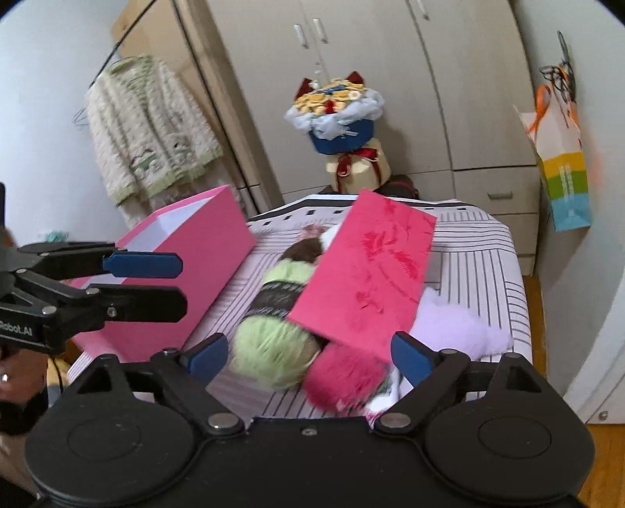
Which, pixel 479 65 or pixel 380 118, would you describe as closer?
pixel 479 65

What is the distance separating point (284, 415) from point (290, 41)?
1094 millimetres

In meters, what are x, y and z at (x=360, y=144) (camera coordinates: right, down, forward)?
(0.147, -0.359, 0.762)

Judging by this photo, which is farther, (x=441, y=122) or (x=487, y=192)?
(x=487, y=192)

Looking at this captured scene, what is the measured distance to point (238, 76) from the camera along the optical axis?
0.94 metres

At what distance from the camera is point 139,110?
921mm

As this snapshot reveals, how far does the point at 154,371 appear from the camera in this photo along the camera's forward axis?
75mm

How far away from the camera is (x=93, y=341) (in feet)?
0.84

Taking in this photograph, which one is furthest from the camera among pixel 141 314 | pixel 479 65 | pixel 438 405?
pixel 479 65

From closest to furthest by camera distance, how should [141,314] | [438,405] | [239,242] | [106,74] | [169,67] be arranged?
[438,405], [141,314], [239,242], [106,74], [169,67]

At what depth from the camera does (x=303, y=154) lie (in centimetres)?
106.9

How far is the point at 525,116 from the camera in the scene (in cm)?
48.9

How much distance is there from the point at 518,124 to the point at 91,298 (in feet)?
3.62

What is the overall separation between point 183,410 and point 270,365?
152 millimetres

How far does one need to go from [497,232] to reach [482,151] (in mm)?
696

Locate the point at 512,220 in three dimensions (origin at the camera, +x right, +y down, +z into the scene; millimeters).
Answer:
(775, -195, 900)

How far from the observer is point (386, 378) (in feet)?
0.62

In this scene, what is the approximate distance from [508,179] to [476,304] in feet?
2.86

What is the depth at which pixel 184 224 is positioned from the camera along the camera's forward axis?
0.34m

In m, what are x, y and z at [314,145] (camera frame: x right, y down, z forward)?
(0.017, -0.367, 0.797)

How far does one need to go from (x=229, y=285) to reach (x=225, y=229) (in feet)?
0.27

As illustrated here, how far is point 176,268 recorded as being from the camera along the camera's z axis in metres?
0.20

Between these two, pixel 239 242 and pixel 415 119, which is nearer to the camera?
pixel 239 242
